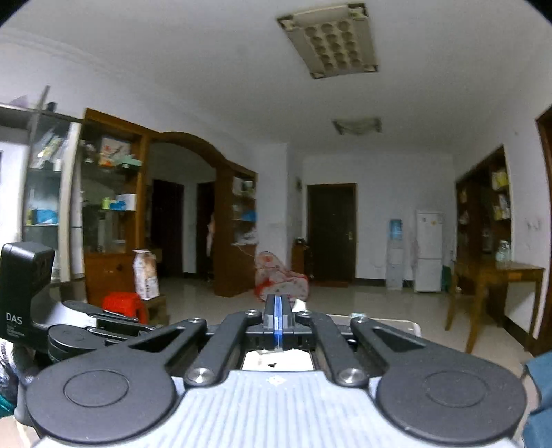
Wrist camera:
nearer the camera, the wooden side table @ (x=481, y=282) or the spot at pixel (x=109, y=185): the wooden side table @ (x=481, y=282)
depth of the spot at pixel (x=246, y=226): 4.5 m
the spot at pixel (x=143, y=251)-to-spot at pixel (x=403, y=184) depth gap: 2.2 m
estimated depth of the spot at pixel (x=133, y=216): 2.4 m
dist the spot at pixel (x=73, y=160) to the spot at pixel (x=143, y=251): 1.1 m
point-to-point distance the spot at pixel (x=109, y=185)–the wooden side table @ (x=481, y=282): 3.5 m
